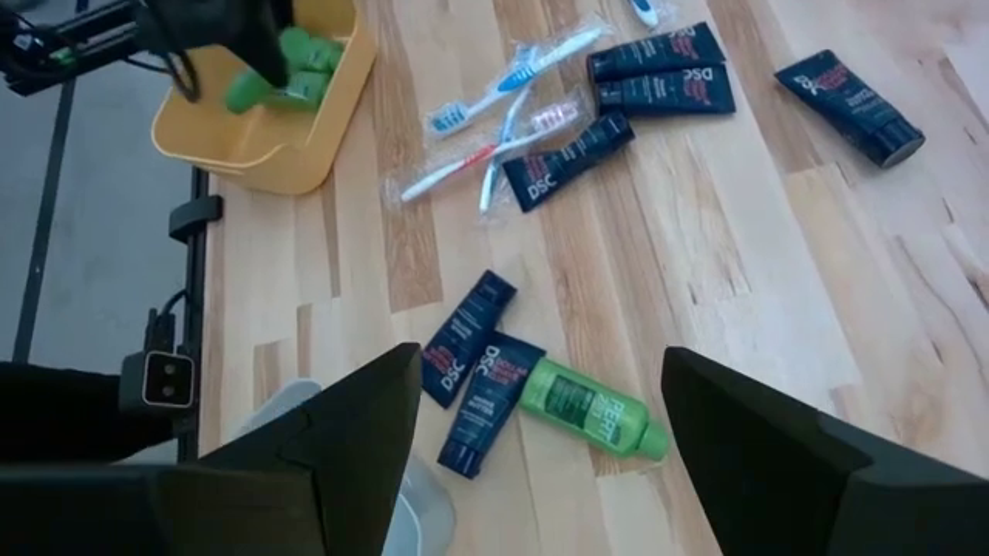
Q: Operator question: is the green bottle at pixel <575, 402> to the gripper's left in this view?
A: nope
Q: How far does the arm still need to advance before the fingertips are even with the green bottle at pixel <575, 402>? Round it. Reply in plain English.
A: Along where the gripper points, the separation between its tips and the green bottle at pixel <575, 402> is 7 in.
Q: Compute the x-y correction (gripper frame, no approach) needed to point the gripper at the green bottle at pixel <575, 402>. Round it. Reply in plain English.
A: In the end effector's frame, pointing the fingers straight at the green bottle at pixel <575, 402> calls for a shift of 2 in to the right and 5 in down.
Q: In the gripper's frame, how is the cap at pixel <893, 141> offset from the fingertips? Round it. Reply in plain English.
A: The TCP reaches the cap at pixel <893, 141> after a tool-frame translation of 10 in to the right, 1 in up and 9 in forward.
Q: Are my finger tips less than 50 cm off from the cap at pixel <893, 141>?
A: yep
